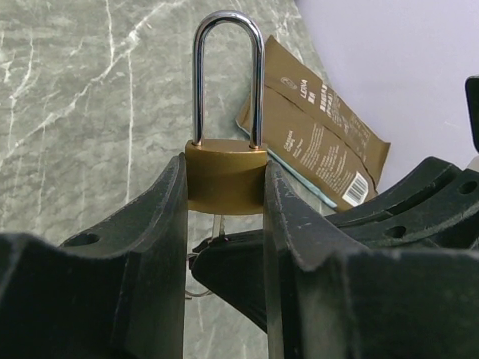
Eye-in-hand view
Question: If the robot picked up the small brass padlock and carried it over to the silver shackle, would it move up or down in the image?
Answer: Up.

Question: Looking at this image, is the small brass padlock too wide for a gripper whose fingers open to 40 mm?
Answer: No.

